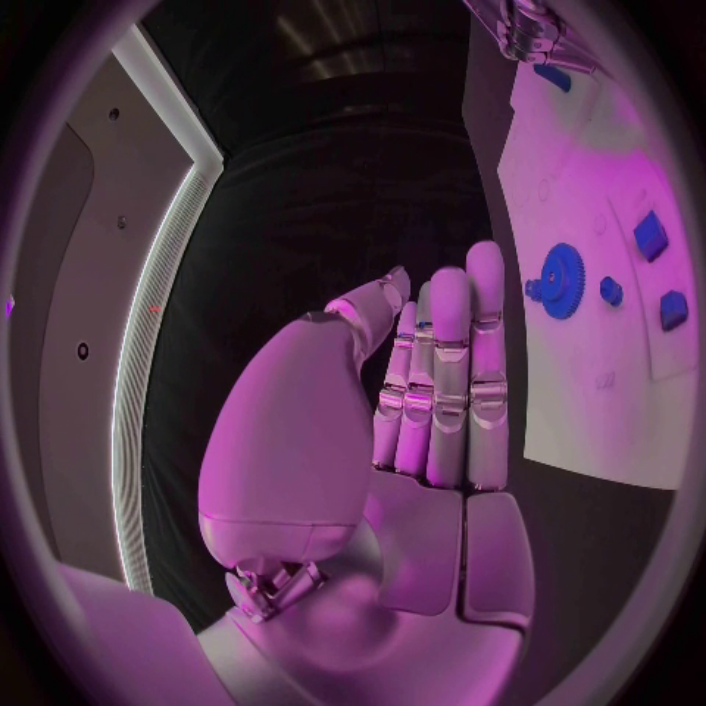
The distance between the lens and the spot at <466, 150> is 0.743m.
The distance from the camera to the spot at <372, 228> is 0.742m.
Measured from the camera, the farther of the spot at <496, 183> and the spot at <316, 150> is the spot at <316, 150>.
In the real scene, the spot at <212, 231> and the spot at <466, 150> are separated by 1.545m, point to point.
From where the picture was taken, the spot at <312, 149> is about 0.938m away.
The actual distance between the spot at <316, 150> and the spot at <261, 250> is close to 0.606m.
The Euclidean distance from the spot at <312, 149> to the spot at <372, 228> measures 0.691m.
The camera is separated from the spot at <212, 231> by 0.994m.
